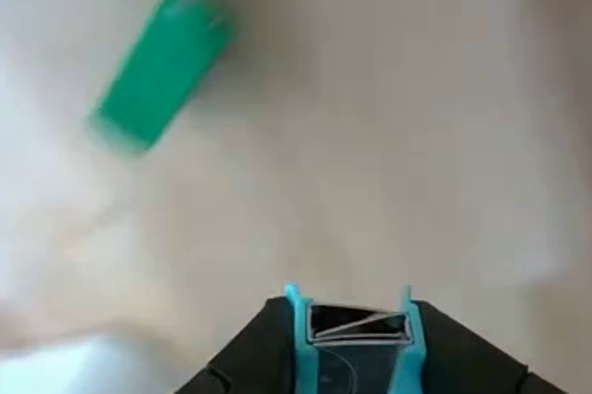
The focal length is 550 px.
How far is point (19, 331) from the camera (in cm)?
24.2
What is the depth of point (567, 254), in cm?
16.4
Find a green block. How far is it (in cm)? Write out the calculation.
Position in the image: (186, 36)
Edges: (135, 46), (192, 88)
Size in pixels = sqrt((192 - 135)^2 + (88 - 46)^2) = 71 px
Real size: about 1.6 cm
Distance = focal length * real size / size in pixels = 550 * 1.6 / 71 = 12.4 cm
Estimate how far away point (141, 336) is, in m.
0.229
